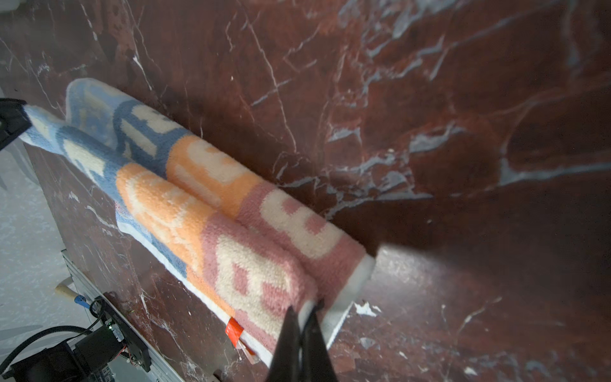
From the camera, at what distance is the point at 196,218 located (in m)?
0.10

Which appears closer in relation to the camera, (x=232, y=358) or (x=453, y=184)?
(x=453, y=184)

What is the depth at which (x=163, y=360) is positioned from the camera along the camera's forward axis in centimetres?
37.8

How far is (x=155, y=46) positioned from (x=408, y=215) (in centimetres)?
19.0

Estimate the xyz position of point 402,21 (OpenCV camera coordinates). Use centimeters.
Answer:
(3.8, -5.8, 7.8)

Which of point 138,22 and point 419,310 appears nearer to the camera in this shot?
point 419,310

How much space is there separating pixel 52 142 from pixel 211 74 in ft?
0.42

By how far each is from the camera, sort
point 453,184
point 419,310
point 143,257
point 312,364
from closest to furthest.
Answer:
point 312,364 → point 453,184 → point 419,310 → point 143,257

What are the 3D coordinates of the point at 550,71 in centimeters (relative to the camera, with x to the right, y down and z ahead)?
(7.5, -3.4, 6.4)

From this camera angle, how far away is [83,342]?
40.3cm

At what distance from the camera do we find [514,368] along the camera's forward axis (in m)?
0.09

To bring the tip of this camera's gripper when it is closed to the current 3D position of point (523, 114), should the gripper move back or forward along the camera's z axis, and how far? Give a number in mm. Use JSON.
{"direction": "back", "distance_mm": 25}

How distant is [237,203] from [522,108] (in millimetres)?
117

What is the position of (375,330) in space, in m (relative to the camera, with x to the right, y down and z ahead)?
(0.045, 0.075, 0.124)

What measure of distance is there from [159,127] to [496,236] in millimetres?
186

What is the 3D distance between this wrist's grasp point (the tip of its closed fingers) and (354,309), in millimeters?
51

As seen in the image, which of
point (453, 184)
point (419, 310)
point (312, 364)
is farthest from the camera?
point (419, 310)

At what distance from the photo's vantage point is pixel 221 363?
25.1cm

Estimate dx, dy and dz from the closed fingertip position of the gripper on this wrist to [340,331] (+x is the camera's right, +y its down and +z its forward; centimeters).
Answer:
(2.8, 3.4, 4.4)

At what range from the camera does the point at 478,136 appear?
0.08 m

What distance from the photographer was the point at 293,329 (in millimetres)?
76

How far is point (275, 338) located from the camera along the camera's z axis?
94 mm

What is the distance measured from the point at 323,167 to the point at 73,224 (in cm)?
56.4

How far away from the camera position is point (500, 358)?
3.71 inches

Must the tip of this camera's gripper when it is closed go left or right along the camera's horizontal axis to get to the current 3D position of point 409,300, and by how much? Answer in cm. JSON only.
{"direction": "right", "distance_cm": 5.7}

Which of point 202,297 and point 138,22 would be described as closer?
point 138,22

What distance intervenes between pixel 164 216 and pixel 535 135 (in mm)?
153
